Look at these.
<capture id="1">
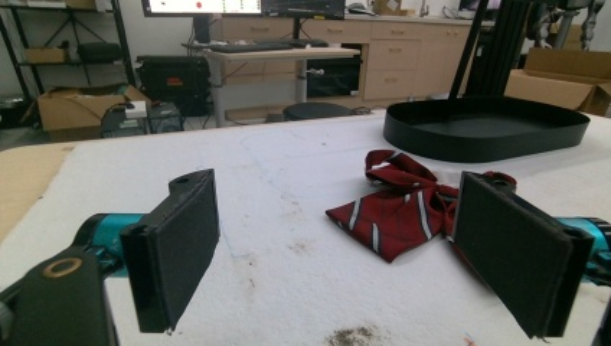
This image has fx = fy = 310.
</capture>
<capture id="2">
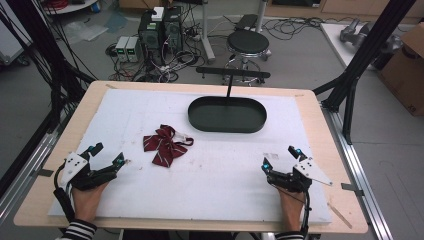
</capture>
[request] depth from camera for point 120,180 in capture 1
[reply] 0.285 metres
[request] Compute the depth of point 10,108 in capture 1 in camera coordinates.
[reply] 2.084 metres
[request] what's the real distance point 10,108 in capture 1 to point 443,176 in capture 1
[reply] 2.793 metres
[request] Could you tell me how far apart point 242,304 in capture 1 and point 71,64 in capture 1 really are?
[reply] 2.944 metres
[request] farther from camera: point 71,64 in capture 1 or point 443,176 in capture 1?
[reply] Point 71,64 in capture 1
